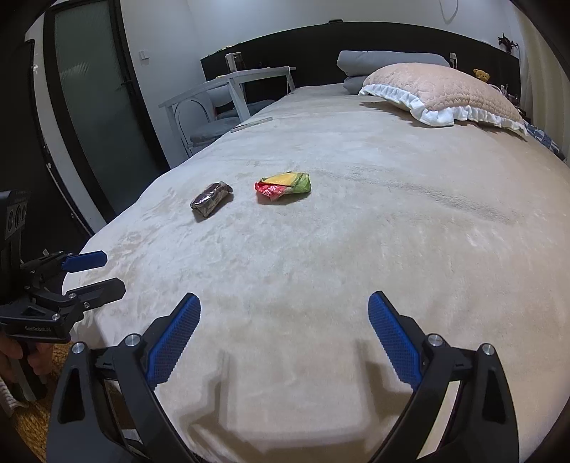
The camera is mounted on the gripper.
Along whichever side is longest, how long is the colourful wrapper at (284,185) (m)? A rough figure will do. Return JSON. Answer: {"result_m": 0.07}
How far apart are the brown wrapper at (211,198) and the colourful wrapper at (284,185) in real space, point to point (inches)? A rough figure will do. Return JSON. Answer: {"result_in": 4}
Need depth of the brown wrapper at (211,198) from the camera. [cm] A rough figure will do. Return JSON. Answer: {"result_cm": 29}
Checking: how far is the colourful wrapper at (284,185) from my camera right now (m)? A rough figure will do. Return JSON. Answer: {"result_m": 0.26}
